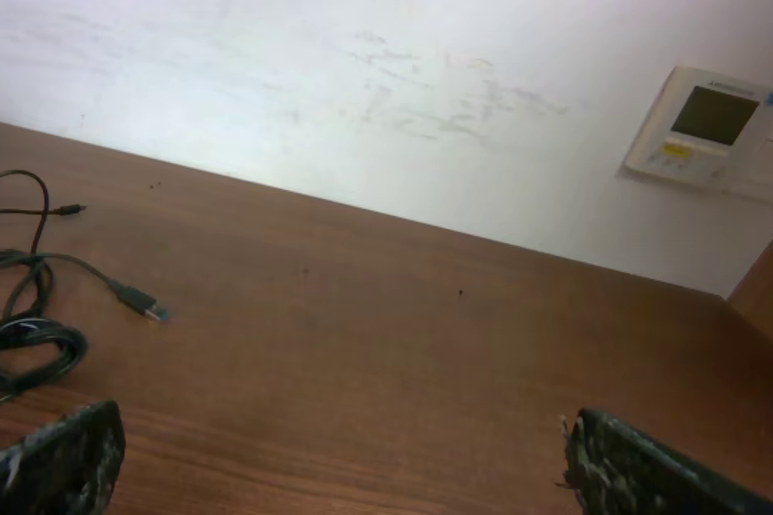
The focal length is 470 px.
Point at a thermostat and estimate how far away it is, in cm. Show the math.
Location: (706, 128)
Edge pixels: (649, 115), (760, 144)
Size in the image = √((760 - 649)² + (144 - 115)²) = 115 px
Actual size ≈ 14.2 cm
Distance from the camera = focal length × actual size / size in the image = 470 × 14.2 / 115 = 58.0 cm
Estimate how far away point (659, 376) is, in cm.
44.6
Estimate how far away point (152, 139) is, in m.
0.600
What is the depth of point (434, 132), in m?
0.577
